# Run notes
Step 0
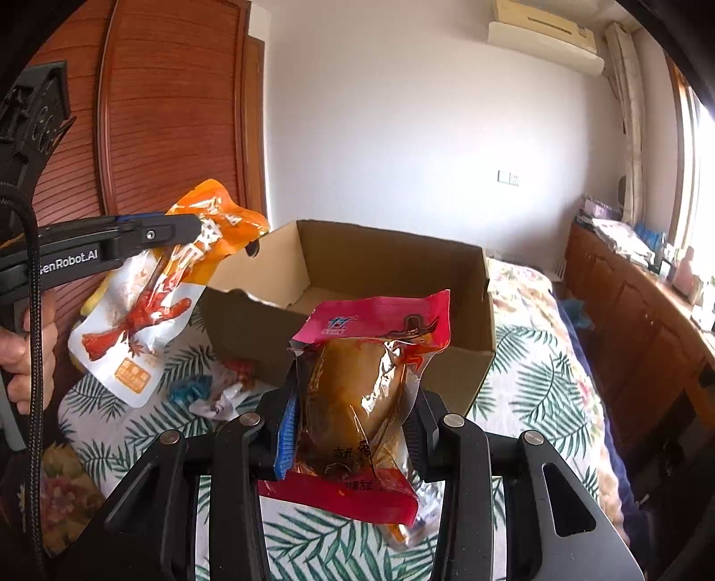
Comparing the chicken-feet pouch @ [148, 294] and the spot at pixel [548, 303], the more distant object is the spot at pixel [548, 303].
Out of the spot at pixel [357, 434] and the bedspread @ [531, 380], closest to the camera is the spot at pixel [357, 434].
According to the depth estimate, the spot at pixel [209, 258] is 7 inches from the camera.
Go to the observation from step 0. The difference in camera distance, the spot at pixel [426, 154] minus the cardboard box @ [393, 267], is 50 inches.
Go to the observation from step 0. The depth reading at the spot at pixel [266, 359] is 11 inches.
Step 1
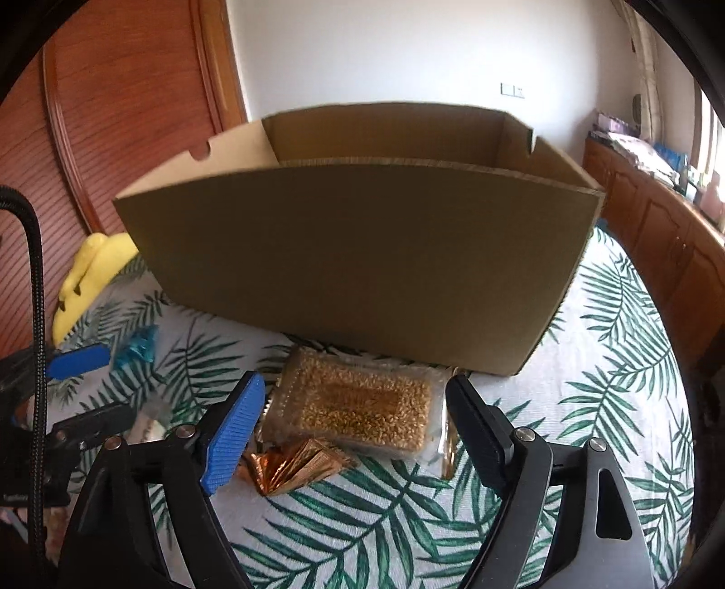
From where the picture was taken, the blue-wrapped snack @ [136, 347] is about 7 inches away.
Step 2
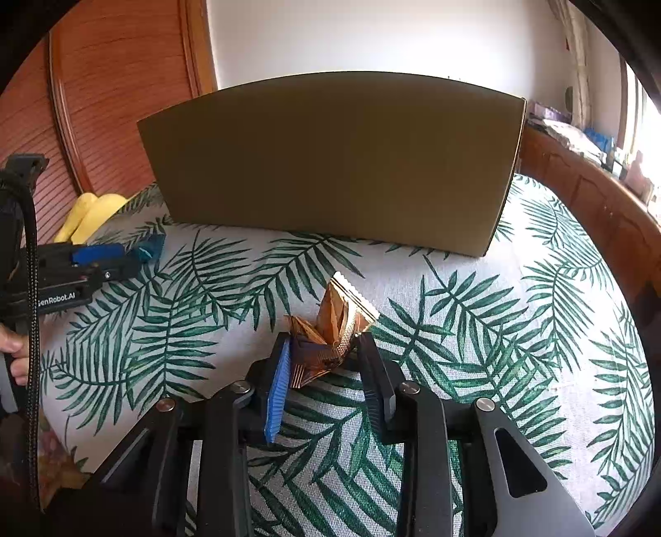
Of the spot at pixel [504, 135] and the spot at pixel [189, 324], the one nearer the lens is the spot at pixel [504, 135].
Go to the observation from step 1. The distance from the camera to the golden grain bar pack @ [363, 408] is 5 inches.
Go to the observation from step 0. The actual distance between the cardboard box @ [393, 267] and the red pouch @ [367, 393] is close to 14 inches.
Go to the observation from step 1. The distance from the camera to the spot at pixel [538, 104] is 46 inches.
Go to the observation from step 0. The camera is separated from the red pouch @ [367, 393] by 3 inches.
